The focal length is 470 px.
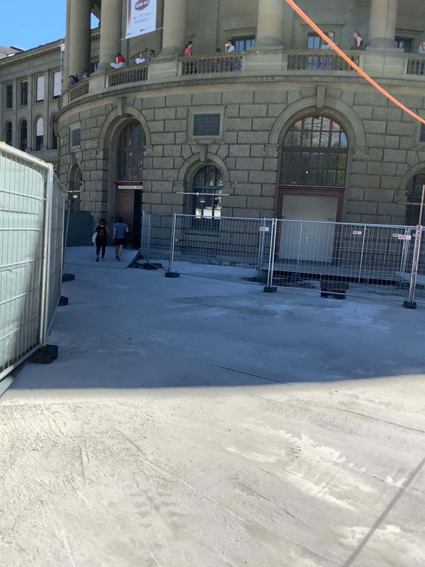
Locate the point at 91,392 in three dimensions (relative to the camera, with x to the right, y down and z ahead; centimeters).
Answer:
(-106, 95, 405)

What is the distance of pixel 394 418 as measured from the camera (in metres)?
3.93

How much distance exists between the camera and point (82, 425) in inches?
132

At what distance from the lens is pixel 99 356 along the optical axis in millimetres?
4812

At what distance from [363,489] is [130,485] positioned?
4.50 ft

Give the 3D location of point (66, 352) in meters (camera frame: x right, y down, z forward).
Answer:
(-1.50, 0.72, 4.81)

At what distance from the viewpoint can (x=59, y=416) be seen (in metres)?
3.47

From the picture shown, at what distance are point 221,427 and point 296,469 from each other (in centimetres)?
72

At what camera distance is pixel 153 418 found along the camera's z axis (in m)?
3.58

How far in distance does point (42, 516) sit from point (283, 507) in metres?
1.25

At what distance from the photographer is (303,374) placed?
4.92 metres

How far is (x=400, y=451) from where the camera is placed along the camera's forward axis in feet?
11.0

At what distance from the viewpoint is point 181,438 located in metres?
3.28

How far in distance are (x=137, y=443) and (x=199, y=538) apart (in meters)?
1.01

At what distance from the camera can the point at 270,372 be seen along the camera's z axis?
4.92 metres

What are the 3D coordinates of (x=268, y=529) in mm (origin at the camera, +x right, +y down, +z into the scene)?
(274, 1244, 2365)
